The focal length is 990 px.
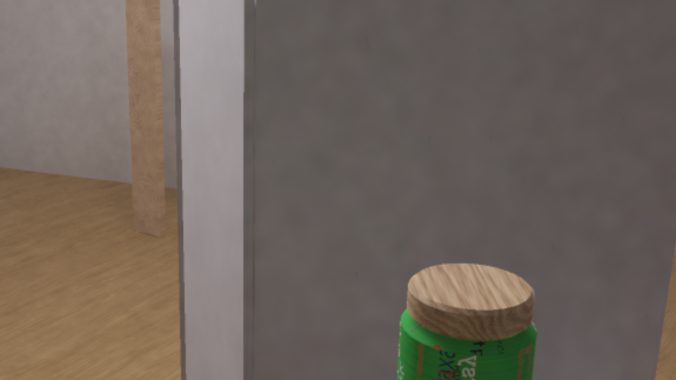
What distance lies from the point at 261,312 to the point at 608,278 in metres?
0.350

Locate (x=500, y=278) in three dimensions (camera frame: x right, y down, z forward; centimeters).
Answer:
(7.6, 4.2, 47.4)

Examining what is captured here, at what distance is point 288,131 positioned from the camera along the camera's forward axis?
0.761 m

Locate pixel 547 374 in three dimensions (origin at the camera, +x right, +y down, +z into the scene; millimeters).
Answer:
(198, 175, 953)

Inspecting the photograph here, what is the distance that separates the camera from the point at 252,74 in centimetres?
73.8

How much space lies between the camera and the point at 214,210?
83.6 centimetres

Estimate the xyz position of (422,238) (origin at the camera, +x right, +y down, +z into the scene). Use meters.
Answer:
(0.071, 0.041, 0.845)

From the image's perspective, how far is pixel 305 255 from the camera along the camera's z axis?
0.800 meters

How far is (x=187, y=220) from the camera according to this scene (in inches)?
36.05

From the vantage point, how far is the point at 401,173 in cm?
81.6

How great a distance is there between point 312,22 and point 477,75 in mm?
157

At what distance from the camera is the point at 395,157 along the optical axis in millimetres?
809

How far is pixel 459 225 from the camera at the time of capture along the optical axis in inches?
33.73

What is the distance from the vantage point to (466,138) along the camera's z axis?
83.3 cm
